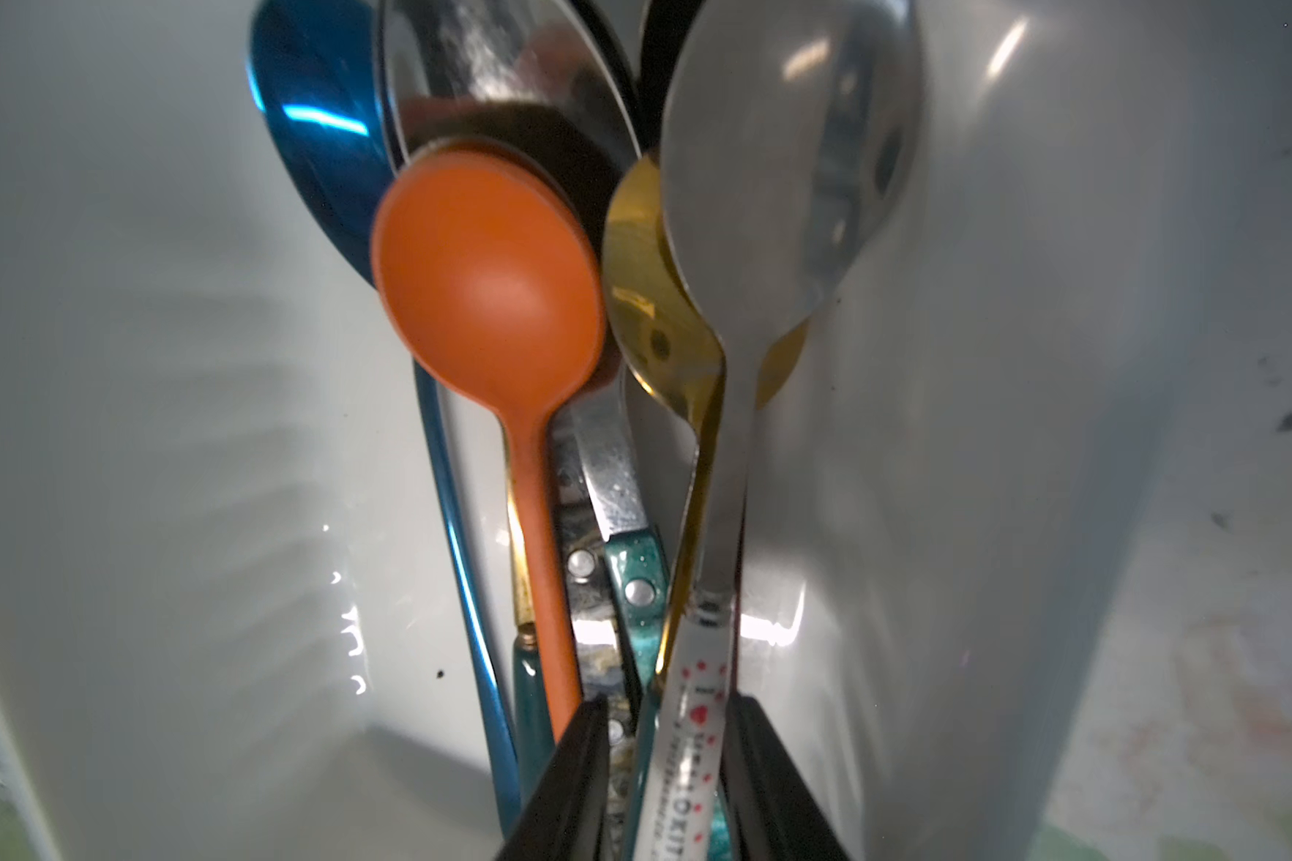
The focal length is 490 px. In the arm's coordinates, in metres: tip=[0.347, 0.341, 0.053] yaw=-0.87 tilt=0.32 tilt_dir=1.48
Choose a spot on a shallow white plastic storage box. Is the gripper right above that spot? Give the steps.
Shallow white plastic storage box: pixel (137, 364)
Where the gripper would land: (654, 714)
Gap right in the image ≈ -0.100 m
Gap up in the image ≈ 0.062 m
Image right, in the arm's axes = (cos(yaw), sin(yaw)) = (cos(-0.87), sin(-0.87)) = (0.645, -0.764)
Image up, in the arm's axes = (-sin(yaw), cos(yaw)) = (0.764, 0.645)
Move = gap right × image right + gap up × image up = -0.100 × (0.645, -0.764) + 0.062 × (0.764, 0.645) = (-0.017, 0.116) m
Target = tip + move = (0.347, 0.341) + (-0.017, 0.116) = (0.330, 0.457) m
Distance to move = √((-0.017)² + 0.116²) = 0.117 m
Lined up (within 0.02 m)? 0.117 ≥ 0.02, so no
